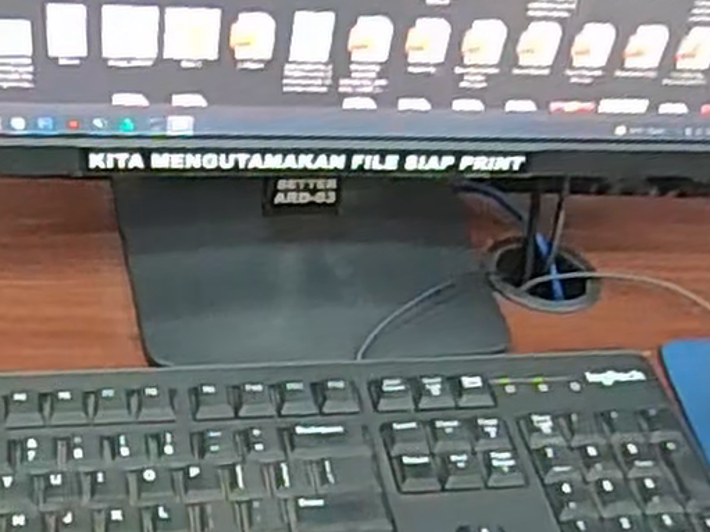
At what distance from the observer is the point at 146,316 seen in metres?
0.505

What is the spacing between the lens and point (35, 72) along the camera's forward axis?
1.423ft

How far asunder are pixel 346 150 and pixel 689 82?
0.169 meters

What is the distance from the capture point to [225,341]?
1.620ft

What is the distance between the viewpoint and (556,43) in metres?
0.489

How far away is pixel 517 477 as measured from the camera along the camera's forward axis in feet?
1.433

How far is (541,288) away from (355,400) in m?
0.189

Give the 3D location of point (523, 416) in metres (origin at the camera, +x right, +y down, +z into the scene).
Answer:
(0.075, 0.069, 0.465)

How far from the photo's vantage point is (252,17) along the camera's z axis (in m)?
0.444

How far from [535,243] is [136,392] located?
10.56 inches

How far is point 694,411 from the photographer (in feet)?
1.694

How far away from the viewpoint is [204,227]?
0.556 m

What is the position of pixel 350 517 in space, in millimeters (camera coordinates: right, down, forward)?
(-2, 102, 403)

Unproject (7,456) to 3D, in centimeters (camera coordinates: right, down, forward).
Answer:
(-14.3, 7.8, 39.7)

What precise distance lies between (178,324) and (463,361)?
14.1cm

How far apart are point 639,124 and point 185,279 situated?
242 millimetres

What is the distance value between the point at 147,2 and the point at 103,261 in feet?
0.517

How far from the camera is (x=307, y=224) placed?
1.851 ft
